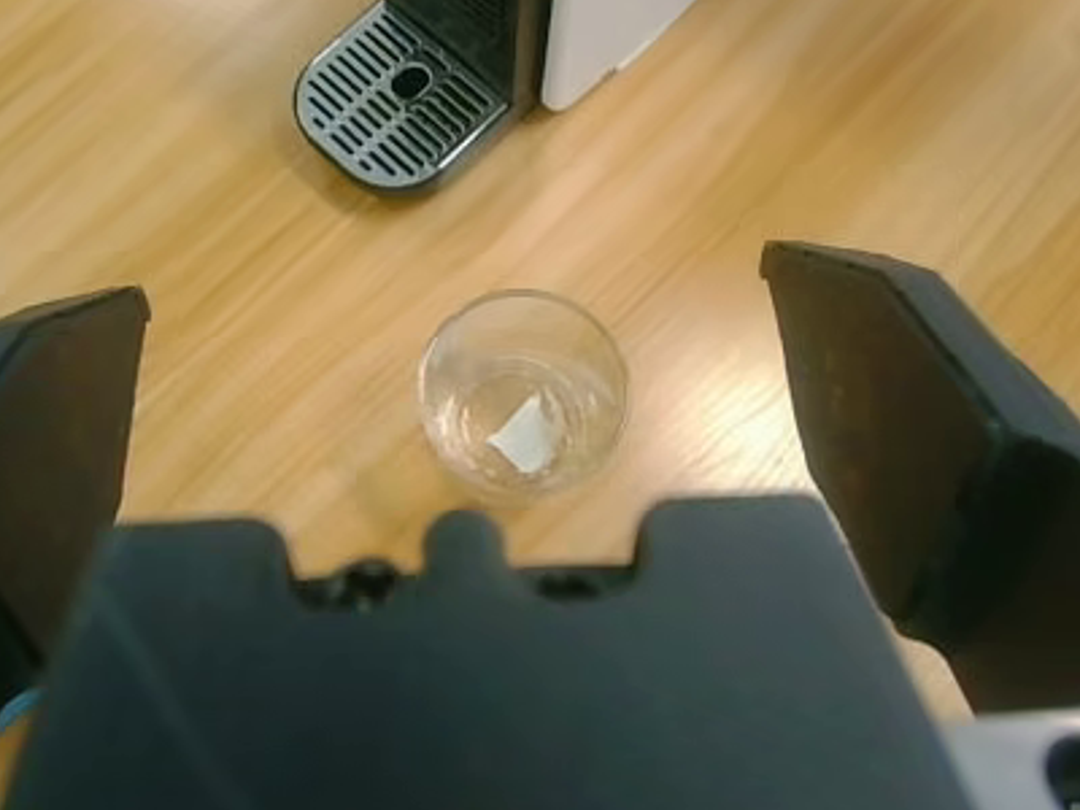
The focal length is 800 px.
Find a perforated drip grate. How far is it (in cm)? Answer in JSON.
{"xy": [387, 103], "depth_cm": 36.6}
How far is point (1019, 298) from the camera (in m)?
0.358
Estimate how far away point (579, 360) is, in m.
0.356
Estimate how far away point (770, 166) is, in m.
0.380
